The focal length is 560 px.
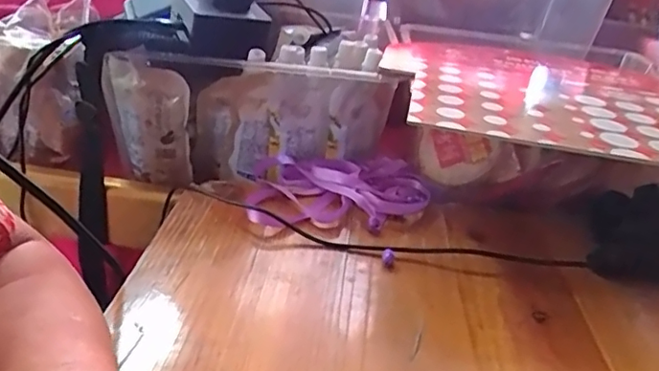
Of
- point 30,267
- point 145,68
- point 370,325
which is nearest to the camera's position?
point 30,267

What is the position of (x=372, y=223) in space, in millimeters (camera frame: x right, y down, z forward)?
(34, 30, 451)

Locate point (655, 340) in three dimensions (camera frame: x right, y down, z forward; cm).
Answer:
(21.2, 10.1, 36.7)

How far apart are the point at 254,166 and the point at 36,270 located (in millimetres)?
300

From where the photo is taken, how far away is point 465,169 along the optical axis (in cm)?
51.3

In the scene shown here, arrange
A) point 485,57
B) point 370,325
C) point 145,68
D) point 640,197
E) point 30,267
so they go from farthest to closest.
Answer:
1. point 485,57
2. point 145,68
3. point 640,197
4. point 370,325
5. point 30,267

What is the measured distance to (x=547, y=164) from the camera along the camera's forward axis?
1.667ft

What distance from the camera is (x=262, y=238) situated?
1.404 feet

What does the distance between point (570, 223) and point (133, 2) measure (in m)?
0.474

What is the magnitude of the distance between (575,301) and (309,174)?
0.787 feet

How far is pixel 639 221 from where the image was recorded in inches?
18.20

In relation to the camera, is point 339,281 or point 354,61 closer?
point 339,281

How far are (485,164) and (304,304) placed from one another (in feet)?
0.795

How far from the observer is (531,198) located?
0.520 meters

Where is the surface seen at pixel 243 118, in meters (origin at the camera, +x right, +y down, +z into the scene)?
(-0.083, -0.065, 0.545)

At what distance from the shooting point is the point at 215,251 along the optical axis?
40.7 centimetres

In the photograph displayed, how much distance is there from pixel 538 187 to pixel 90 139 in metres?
0.415

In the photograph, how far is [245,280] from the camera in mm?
377

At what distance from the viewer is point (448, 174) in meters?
0.524

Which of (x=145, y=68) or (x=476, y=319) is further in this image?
(x=145, y=68)

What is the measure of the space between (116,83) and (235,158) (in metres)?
0.133

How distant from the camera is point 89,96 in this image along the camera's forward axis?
1.647ft
